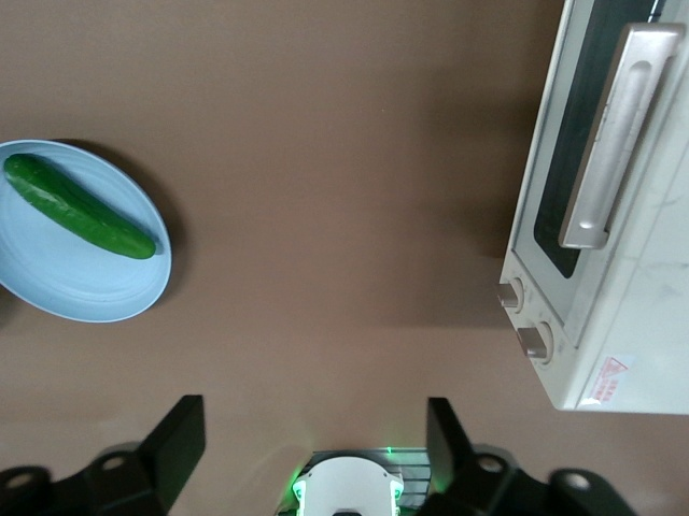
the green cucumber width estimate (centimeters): 4
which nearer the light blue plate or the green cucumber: green cucumber
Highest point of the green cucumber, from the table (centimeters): 4
